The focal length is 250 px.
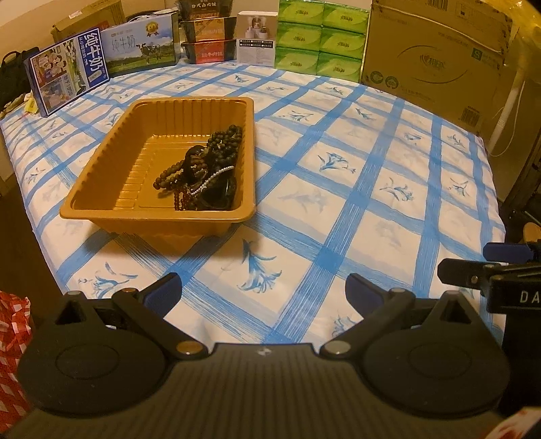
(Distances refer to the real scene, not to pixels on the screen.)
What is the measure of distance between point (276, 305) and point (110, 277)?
0.587 ft

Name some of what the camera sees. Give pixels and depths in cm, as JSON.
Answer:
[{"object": "checked bedspread", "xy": [355, 203], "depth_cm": 32.1}]

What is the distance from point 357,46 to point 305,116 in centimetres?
36.5

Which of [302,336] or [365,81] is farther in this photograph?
[365,81]

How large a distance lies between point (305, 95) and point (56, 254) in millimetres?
592

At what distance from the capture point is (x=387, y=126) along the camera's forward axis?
48.1 centimetres

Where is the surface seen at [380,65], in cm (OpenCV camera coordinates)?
(33.9, -42.9, 57.8)

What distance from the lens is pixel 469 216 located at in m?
0.313

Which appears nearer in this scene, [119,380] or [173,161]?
[119,380]

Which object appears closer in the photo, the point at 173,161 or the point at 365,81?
the point at 173,161

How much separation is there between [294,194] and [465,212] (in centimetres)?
29.6

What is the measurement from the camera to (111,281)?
0.226 m

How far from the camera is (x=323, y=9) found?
1.729ft

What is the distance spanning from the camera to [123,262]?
0.803 ft

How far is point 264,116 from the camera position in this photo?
46.2 cm

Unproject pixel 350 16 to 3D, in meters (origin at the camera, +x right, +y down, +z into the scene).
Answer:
(0.248, -0.565, 0.520)

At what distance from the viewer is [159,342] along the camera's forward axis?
0.198 ft

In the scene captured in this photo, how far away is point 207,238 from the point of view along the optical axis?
0.901ft
